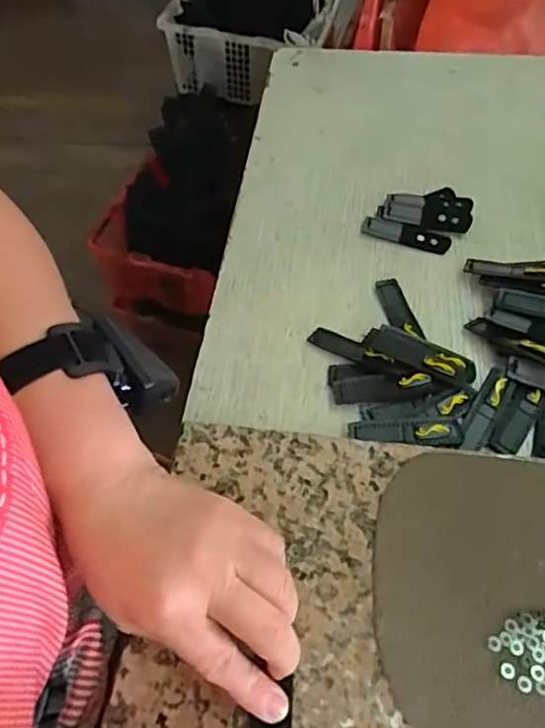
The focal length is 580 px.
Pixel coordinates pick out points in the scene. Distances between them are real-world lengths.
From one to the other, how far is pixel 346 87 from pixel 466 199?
0.225m

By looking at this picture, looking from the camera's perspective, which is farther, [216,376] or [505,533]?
[216,376]

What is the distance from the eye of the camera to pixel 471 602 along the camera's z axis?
0.327 meters

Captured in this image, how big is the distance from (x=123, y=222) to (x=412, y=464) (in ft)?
3.094

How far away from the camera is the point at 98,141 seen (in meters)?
1.837

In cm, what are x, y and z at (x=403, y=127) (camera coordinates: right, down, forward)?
(14.3, -25.9, 61.2)

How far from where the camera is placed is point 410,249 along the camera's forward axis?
1.678 ft

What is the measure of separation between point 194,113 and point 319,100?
51.4cm

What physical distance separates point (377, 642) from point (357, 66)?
0.604 m

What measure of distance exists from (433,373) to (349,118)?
0.344m

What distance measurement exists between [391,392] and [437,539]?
0.374 feet

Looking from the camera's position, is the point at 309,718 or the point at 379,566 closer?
the point at 309,718

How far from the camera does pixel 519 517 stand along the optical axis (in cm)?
35.0

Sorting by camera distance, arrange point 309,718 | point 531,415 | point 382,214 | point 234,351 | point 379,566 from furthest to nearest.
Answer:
point 382,214 > point 234,351 > point 531,415 > point 379,566 > point 309,718

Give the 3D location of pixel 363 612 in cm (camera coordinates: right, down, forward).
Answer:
(5.1, 13.6, 33.0)

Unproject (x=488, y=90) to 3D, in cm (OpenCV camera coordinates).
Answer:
(24.8, -31.5, 63.6)

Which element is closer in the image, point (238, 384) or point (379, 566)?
point (379, 566)

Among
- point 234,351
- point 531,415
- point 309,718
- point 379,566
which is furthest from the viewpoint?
point 234,351

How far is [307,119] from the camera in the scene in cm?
61.9

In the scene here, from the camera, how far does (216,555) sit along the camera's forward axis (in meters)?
0.281

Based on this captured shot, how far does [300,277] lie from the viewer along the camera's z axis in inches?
19.73

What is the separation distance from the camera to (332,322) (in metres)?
0.469

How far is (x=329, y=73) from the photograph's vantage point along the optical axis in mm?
658
